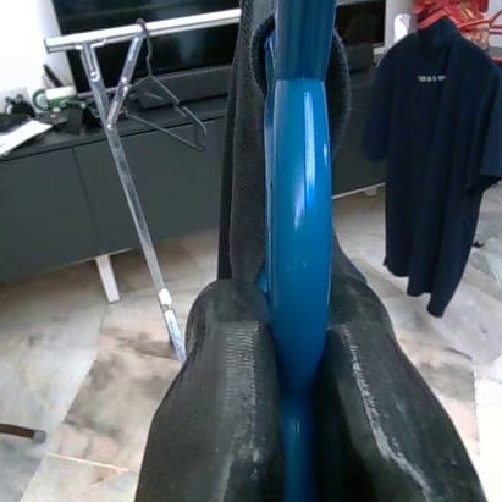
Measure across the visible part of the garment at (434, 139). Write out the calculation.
Real size ≈ 66.3 cm
Endpoints: (431, 26), (440, 315)
Size in the image = √((440 − 431)² + (315 − 26)²) = 289 px
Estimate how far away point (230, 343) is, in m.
0.067
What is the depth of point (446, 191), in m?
1.085
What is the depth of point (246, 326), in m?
0.070
